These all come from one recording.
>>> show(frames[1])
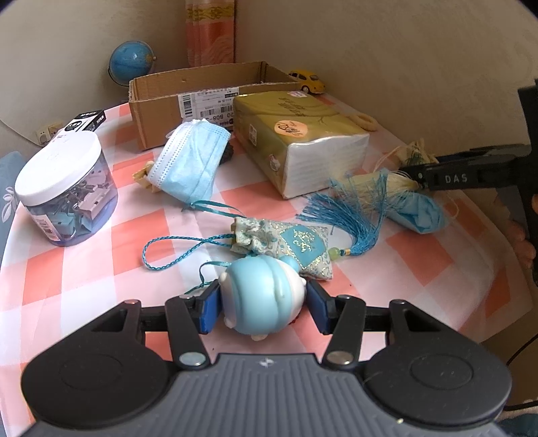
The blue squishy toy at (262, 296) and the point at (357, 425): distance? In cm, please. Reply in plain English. Straight-line distance, the blue squishy toy at (262, 296) to the point at (357, 425): 8.2 cm.
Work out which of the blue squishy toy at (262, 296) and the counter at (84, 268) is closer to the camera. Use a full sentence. The nearer to the camera, of the blue squishy toy at (262, 296) and the counter at (84, 268), is the blue squishy toy.
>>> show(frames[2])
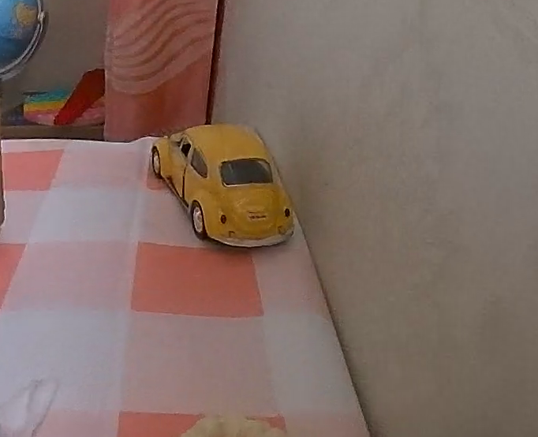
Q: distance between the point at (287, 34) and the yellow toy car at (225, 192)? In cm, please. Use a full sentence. The Euclidean distance from the point at (287, 34) to the yellow toy car at (225, 192) measures 15.5 cm.
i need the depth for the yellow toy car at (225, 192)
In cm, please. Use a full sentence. From the lens, the yellow toy car at (225, 192) is about 28.3 cm away.
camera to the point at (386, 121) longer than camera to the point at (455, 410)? Yes
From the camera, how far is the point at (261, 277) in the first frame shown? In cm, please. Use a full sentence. From where the picture was taken, the point at (261, 277) in the first frame shown is about 12.0 cm away.
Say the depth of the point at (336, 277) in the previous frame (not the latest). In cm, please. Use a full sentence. The distance from the camera to the point at (336, 277) in the previous frame (not the latest) comes out to 17.8 cm.
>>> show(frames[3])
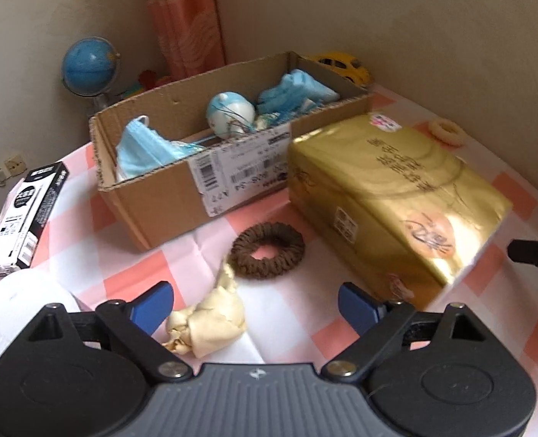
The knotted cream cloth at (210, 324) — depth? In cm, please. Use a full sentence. Seen from the camera, the knotted cream cloth at (210, 324) lies at a depth of 13.9 cm.
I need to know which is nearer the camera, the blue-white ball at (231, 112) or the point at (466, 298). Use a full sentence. Looking at the blue-white ball at (231, 112) and the point at (466, 298), what sits nearer the lens is the point at (466, 298).
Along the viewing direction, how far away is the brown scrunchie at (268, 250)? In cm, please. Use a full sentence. The photo places the brown scrunchie at (268, 250) at a depth of 19.9 cm.
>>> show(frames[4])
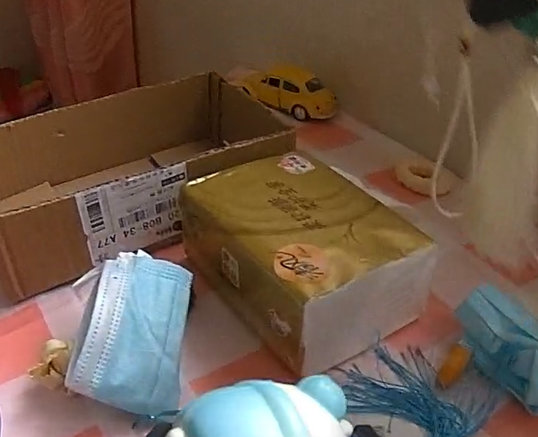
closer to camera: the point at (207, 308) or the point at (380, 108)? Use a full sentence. From the camera's viewpoint, the closer of the point at (207, 308) and the point at (380, 108) is the point at (207, 308).
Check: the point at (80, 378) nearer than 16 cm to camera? No
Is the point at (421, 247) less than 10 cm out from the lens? No
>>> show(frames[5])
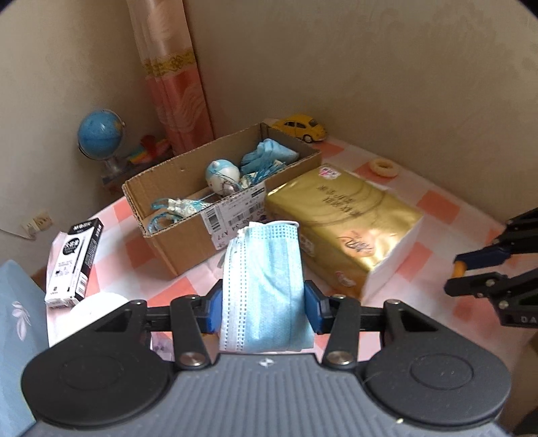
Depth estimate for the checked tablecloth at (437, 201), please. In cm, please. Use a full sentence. Along the camera's viewing axis, the checked tablecloth at (437, 201) is 29.4 cm out.
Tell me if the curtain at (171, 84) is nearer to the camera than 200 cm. Yes
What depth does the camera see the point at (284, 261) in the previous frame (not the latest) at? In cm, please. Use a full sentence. The camera depth at the point at (284, 261) in the previous frame (not the latest) is 28.4 cm.
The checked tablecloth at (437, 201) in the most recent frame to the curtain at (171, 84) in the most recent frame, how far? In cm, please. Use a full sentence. The checked tablecloth at (437, 201) in the most recent frame and the curtain at (171, 84) in the most recent frame are 78.3 cm apart.
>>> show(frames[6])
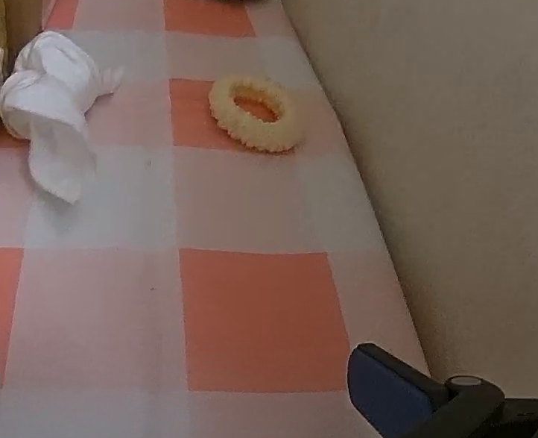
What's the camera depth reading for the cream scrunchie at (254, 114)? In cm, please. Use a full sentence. The z-distance from the camera to the cream scrunchie at (254, 114) is 25.8 cm.
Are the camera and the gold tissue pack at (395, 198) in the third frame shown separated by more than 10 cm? Yes
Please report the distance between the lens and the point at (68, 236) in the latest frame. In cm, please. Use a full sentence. The point at (68, 236) in the latest frame lies at roughly 19.0 cm from the camera.
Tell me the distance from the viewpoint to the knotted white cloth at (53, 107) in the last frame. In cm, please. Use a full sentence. From where the picture was taken, the knotted white cloth at (53, 107) in the last frame is about 18.4 cm away.
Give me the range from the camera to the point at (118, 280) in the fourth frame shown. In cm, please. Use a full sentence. The camera depth at the point at (118, 280) in the fourth frame shown is 27.7 cm.
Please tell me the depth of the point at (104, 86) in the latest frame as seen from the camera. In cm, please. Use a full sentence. The distance from the camera to the point at (104, 86) in the latest frame comes out to 25.2 cm.
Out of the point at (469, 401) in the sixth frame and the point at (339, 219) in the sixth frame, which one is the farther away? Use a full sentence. Between the point at (469, 401) in the sixth frame and the point at (339, 219) in the sixth frame, the object deeper in the scene is the point at (339, 219) in the sixth frame.
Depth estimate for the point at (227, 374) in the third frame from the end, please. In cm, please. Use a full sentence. The distance between the lens and the point at (227, 374) in the third frame from the end is 29.8 cm.
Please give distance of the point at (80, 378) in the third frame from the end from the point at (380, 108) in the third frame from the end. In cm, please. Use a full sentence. The point at (380, 108) in the third frame from the end lies at a distance from the point at (80, 378) in the third frame from the end of about 41.2 cm.
